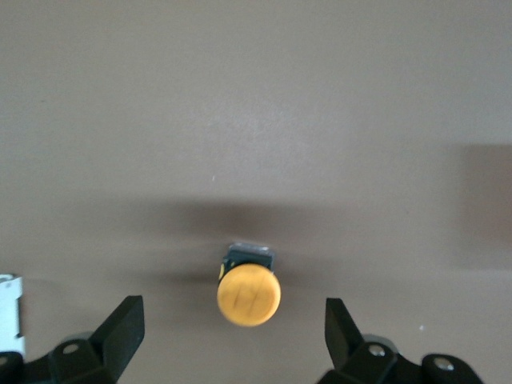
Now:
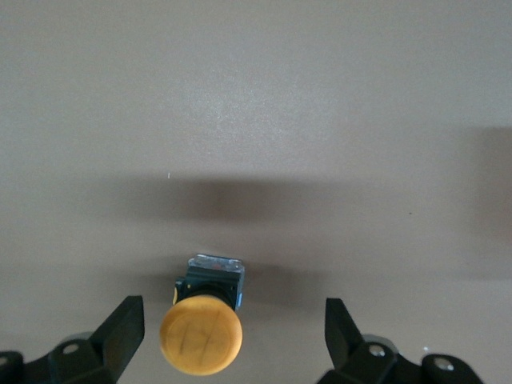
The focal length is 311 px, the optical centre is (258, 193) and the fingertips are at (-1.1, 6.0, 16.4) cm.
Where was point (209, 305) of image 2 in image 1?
[256, 269]
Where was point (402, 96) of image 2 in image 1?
[400, 118]
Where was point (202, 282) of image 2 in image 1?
[243, 260]
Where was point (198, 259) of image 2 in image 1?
[236, 246]
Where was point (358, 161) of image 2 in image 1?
[365, 169]
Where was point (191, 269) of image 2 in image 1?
[232, 252]
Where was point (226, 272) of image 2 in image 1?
[260, 255]
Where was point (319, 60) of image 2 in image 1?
[333, 88]
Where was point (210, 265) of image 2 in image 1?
[246, 250]
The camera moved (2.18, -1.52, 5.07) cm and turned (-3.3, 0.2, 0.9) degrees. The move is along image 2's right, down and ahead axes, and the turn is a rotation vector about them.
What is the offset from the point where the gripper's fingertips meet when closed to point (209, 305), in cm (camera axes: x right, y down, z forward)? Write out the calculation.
Same point in image 1: (256, 269)
Lens distortion: small
Without the rotation = (256, 269) rotated by (3.3, -0.2, -0.9) degrees = (256, 250)
Disparity in y = 250 - 305 = -55 px
Pixels from centre = 250 - 193 = 57 px
Depth = (focal length × move down - pixels from centre × move ahead) / disparity = (311 × (-1.52) - 57 × 5.07) / (-55) = (-472.72 - 288.99) / (-55) = -761.71 / (-55) = 13.8 cm
Right of the camera = (x - centre x) × depth / focal length = (209 - 258) × 13.8 / 311 = -2.2 cm
Down from the camera = (y - centre y) × depth / focal length = (305 - 193) × 13.8 / 311 = 5.0 cm
From the fingertips = (right, down, depth) - fingertips = (-2.2, 5.0, 13.8) - (-1.1, 6.0, 16.4) = (-1.1, -1.0, -2.6) cm
Between the fingers? maybe
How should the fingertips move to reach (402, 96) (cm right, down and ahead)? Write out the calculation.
Same point in image 1: (400, 118)
Lens distortion: small
Without the rotation = (400, 118) rotated by (3.3, -0.2, -0.9) degrees = (400, 97)
Disparity in x = 400 - 402 = -2 px, too small to triangulate
Depth ≈ 21.1 cm
Right of the camera = (x - centre x) × depth / focal length = (402 - 258) × 21.1 / 311 = 9.8 cm
Down from the camera = (y - centre y) × depth / focal length = (96 - 193) × 21.1 / 311 = -6.6 cm
From the fingertips = (right, down, depth) - fingertips = (9.8, -6.6, 21.1) - (-1.1, 6.0, 16.4) = (10.9, -12.6, 4.7) cm
Between the fingers? no
